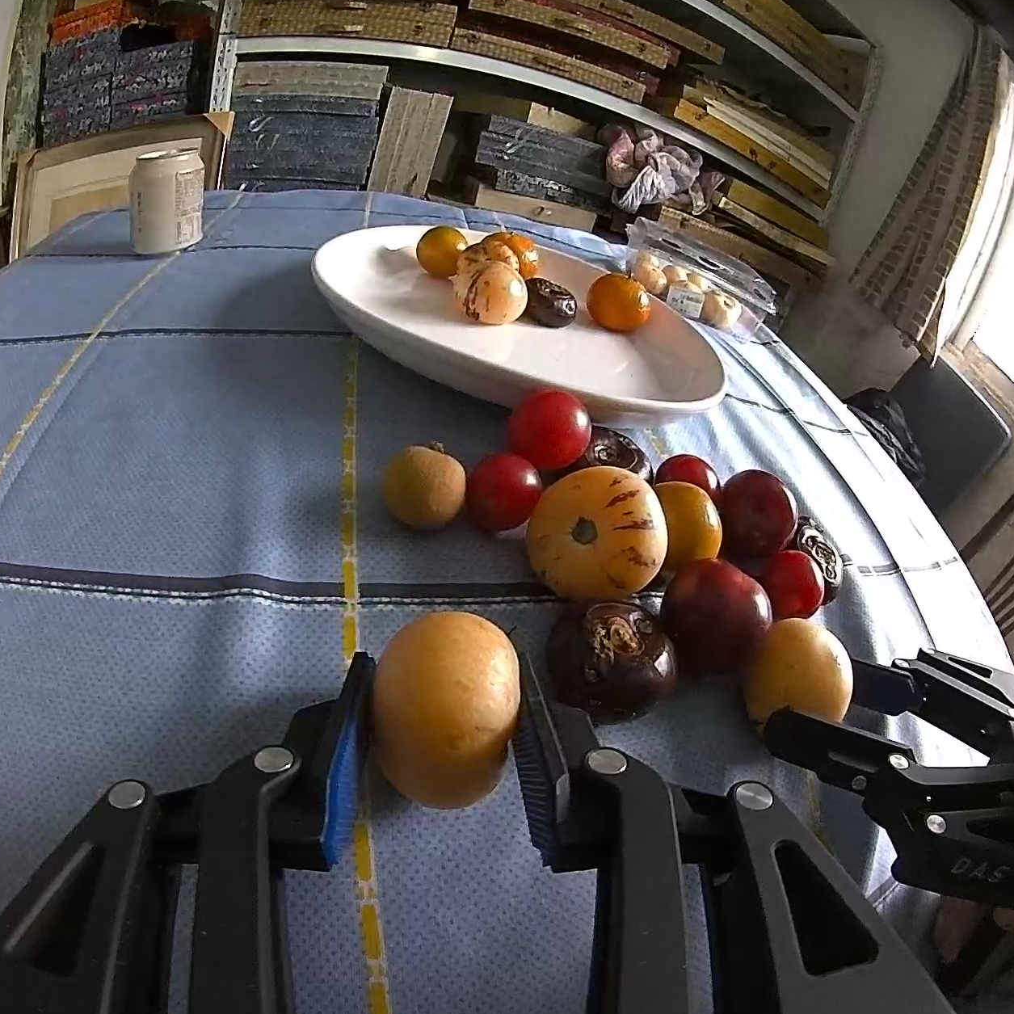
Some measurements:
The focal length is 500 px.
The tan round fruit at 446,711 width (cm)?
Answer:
3.0 centimetres.
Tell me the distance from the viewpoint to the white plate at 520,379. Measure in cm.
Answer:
18.2 centimetres.
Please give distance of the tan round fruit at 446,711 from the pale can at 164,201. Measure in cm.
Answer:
40.8 centimetres.
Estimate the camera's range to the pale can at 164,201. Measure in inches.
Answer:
10.7 inches.
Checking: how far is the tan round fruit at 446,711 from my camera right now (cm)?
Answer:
9.0 centimetres.
